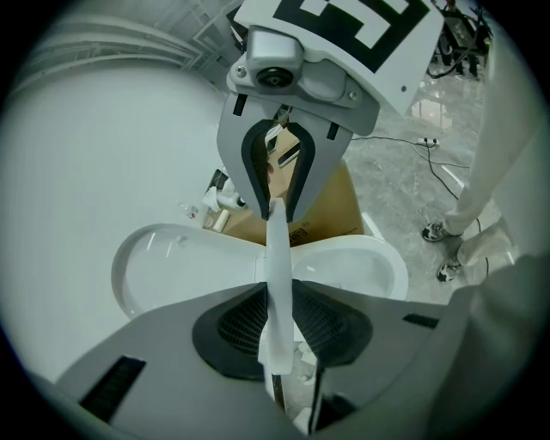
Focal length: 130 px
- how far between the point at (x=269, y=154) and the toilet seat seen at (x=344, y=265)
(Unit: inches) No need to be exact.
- 28 in.
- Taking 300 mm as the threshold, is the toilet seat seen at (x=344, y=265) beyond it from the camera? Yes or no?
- Yes.
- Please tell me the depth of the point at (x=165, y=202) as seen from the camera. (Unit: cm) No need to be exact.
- 60 cm.
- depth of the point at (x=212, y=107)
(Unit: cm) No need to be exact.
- 161 cm.
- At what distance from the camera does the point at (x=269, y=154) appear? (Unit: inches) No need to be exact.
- 27 in.
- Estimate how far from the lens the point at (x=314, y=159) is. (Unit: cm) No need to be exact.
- 9 cm.
